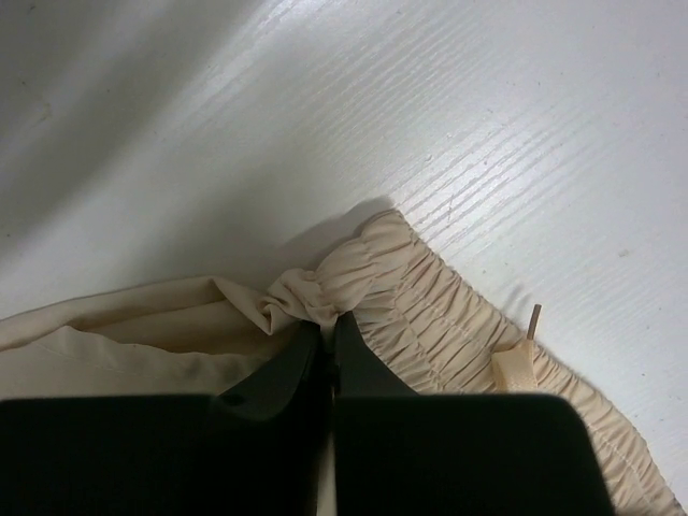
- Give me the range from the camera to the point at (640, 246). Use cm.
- It's about 15.9 centimetres away.
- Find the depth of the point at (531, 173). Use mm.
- Close to 140 millimetres.
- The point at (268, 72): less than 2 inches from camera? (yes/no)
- No.
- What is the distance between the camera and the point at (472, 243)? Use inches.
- About 5.8 inches from the camera.
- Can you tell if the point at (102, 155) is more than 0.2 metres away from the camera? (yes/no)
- No.
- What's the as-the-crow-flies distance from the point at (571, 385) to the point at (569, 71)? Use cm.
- The distance is about 12.7 centimetres.
